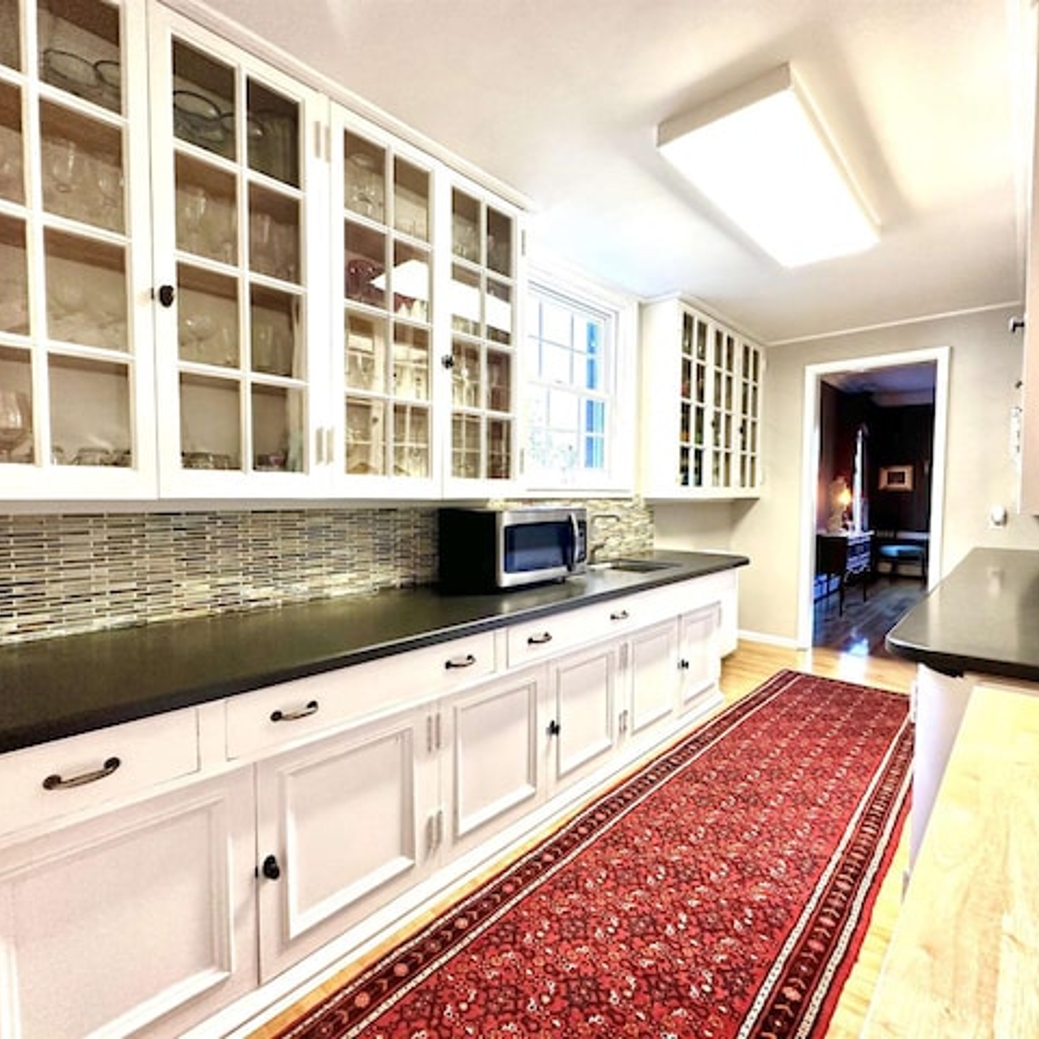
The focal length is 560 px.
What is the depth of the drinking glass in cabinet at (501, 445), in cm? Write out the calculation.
Edge pixels: (499, 419), (499, 479)
Real size: about 23.0 cm
Size in pixels = 479 - 419 = 60 px
Distance = focal length * real size / size in pixels = 560 * 23.0 / 60 = 214.7 cm
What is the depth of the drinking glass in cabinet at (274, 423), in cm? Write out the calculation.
Edge pixels: (277, 386), (278, 471)
Real size: about 23.1 cm
Size in pixels = sqrt((278 - 277)^2 + (471 - 386)^2) = 85 px
Distance = focal length * real size / size in pixels = 560 * 23.1 / 85 = 152.2 cm
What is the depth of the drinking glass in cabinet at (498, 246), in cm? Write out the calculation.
Edge pixels: (499, 212), (499, 274)
Real size: about 23.1 cm
Size in pixels = 274 - 212 = 62 px
Distance = focal length * real size / size in pixels = 560 * 23.1 / 62 = 208.6 cm
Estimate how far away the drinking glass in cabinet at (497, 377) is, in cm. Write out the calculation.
Edge pixels: (498, 352), (500, 411)
Real size: about 22.7 cm
Size in pixels = sqrt((500 - 498)^2 + (411 - 352)^2) = 59 px
Distance = focal length * real size / size in pixels = 560 * 22.7 / 59 = 215.5 cm
